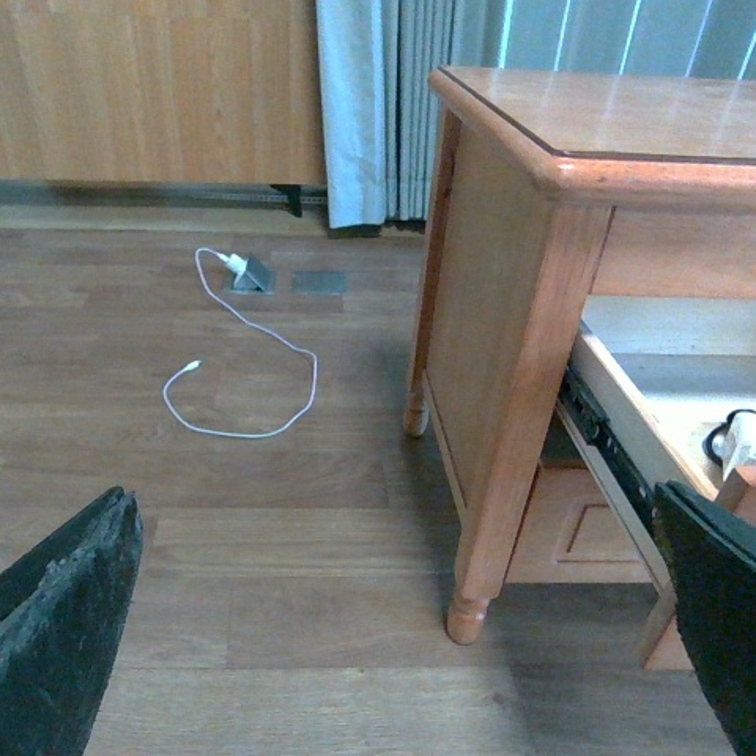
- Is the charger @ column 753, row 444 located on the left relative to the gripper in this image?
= No
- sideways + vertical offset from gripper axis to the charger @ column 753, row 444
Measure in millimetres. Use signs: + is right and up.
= [265, -166]
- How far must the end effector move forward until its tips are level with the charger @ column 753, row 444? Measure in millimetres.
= 250
